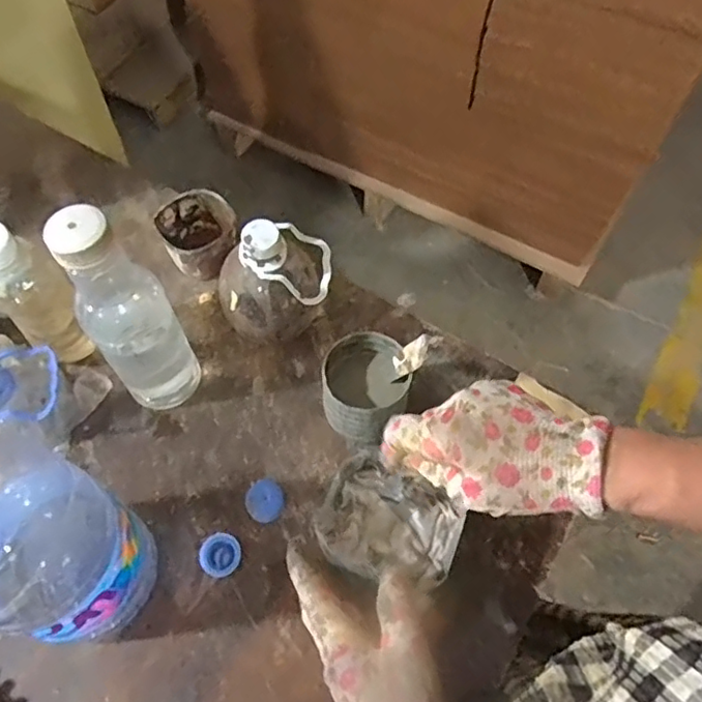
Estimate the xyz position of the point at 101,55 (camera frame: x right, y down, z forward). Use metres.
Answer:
(-0.764, -0.907, 1.846)

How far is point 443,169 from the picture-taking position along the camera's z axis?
57.44 inches

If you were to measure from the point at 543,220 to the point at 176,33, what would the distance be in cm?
129.9

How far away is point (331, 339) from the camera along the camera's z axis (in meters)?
0.578

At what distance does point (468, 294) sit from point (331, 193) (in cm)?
50.5

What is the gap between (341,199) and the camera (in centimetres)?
172.9

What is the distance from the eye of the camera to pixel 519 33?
1.095 metres

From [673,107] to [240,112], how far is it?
3.426 feet

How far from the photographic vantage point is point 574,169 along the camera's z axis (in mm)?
1263

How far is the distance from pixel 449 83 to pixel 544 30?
0.794 feet

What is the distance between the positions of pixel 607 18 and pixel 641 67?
102 mm

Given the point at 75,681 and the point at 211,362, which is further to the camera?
the point at 211,362

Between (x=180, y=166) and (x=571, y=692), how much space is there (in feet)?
6.731

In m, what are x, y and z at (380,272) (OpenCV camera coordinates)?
(0.087, -0.229, 1.766)

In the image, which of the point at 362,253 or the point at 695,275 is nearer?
the point at 695,275

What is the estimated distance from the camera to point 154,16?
1833 mm

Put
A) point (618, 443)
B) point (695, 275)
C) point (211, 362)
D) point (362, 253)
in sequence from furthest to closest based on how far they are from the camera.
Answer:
point (362, 253), point (695, 275), point (211, 362), point (618, 443)

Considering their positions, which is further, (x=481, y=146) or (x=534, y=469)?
(x=481, y=146)

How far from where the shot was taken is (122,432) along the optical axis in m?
0.525

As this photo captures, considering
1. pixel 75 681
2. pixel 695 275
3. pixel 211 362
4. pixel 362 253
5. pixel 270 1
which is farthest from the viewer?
pixel 362 253

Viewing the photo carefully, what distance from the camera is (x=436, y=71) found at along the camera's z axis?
4.146 feet

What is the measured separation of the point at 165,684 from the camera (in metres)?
0.433

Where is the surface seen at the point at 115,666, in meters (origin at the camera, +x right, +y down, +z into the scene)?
(-0.172, 0.230, 0.438)
